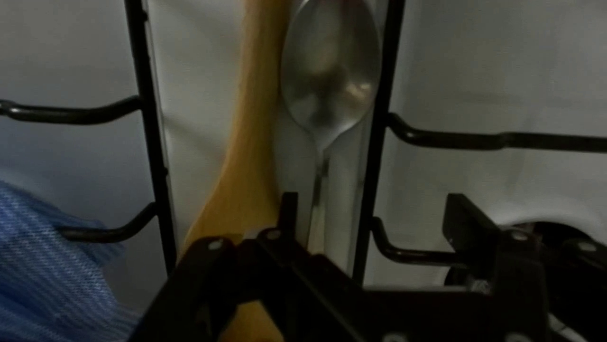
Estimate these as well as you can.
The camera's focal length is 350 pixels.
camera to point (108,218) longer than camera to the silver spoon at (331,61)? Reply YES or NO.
YES
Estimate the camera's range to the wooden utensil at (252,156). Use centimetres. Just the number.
16.8
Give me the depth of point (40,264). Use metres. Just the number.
0.170
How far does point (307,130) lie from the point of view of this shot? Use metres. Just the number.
0.174
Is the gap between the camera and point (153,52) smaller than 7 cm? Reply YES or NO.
NO
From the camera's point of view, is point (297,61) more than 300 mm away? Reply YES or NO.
NO
